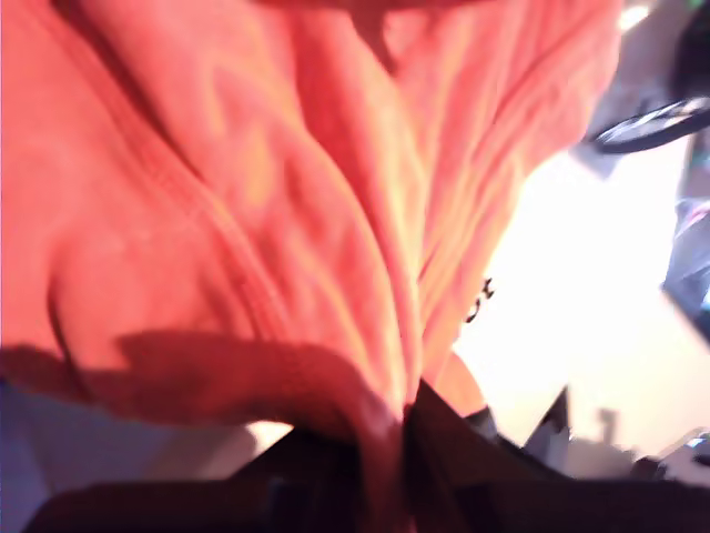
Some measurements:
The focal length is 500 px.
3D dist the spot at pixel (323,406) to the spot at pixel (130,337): 1.5 inches.
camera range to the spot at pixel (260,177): 4.0 inches.
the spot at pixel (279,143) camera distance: 4.1 inches.
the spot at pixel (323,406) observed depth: 3.4 inches.
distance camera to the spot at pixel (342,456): 3.6 inches.
